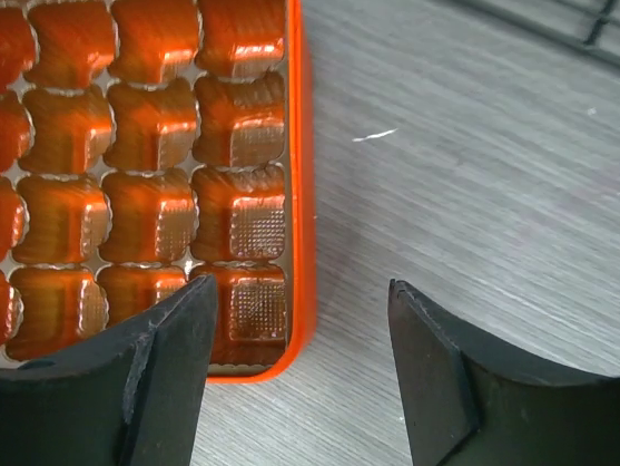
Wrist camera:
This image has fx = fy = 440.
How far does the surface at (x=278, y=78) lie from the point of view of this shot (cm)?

21.8 centimeters

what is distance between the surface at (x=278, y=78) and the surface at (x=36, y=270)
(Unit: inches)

5.9 inches

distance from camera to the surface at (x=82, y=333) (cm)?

22.7 centimeters

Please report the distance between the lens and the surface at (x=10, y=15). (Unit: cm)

21.1 centimeters

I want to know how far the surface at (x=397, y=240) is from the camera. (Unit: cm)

22.6 centimeters

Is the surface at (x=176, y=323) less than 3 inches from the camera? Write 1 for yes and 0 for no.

0

